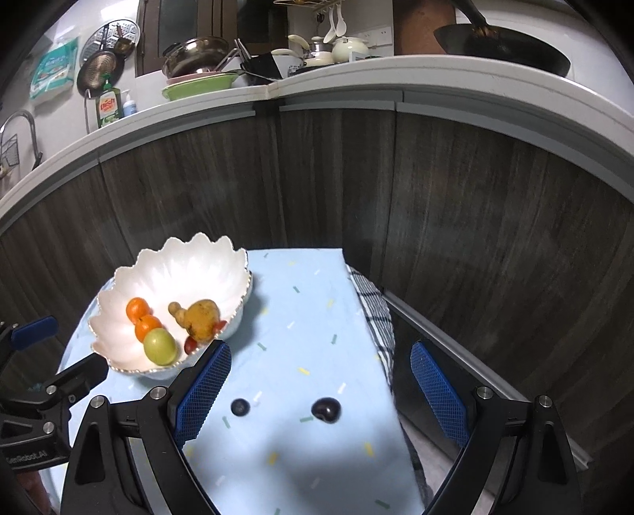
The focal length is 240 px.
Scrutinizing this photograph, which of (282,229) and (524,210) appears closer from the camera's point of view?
(524,210)

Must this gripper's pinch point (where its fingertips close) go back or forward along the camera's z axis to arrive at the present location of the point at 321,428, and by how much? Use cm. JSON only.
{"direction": "forward", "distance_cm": 8.6}

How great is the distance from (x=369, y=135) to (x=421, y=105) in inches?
4.12

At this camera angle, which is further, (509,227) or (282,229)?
(282,229)

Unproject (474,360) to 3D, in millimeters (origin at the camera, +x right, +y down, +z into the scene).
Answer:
(245, 139, 315)

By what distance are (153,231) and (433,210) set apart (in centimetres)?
59.2

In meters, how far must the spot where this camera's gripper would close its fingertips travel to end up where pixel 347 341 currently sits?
0.18

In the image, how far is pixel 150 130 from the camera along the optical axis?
0.37 m

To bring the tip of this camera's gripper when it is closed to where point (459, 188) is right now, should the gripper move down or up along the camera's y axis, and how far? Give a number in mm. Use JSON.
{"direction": "up", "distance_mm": 137}

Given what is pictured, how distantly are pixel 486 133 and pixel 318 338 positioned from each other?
0.32 meters

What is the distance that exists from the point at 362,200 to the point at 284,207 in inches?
13.08

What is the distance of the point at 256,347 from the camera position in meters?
0.30

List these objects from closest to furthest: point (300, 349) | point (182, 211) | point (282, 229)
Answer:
point (300, 349), point (182, 211), point (282, 229)

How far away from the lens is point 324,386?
0.25 metres

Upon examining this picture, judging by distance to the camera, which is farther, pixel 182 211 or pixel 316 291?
pixel 182 211

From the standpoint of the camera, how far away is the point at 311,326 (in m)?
0.33

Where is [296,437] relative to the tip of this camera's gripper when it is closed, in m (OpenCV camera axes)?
(-0.025, 0.131, 0.078)

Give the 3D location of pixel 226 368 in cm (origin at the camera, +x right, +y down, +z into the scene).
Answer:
(-4.4, 4.4, 10.2)

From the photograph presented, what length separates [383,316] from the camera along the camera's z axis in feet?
1.10

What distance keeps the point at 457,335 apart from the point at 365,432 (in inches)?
8.65

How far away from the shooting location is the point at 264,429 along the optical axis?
215 mm

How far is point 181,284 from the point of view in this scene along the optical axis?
0.39m

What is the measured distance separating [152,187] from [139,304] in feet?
0.97

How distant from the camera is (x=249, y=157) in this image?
55.1 cm

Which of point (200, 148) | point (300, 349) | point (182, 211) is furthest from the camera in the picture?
point (182, 211)

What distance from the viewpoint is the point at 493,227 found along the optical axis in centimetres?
22.4

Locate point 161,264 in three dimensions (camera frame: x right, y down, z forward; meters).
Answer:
(-0.296, -0.015, 0.387)
